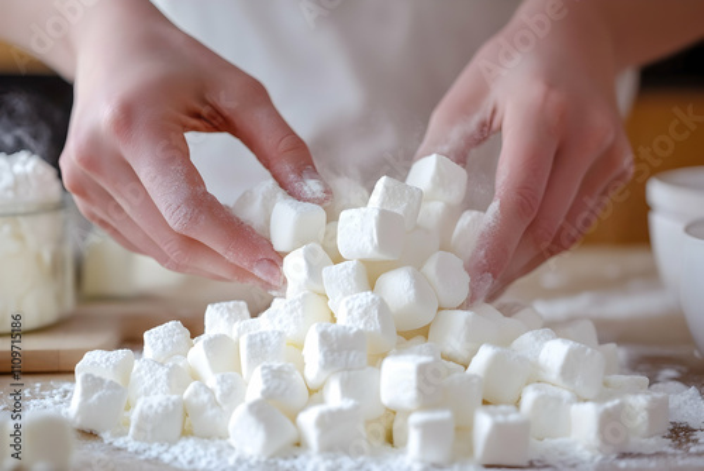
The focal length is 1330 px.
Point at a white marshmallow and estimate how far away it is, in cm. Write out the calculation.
Position in the image: (462, 333)
Opposite edges: (428, 334), (497, 332)
Size in pixels = √((497 − 428)² + (334 − 332)²) = 69 px
Real size ≈ 2.7 cm
Depth = focal length × real size ÷ size in pixels = 1330 × 2.7 ÷ 69 = 52.0 cm
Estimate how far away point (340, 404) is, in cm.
48.0
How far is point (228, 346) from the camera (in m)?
0.523
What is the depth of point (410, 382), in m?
0.474
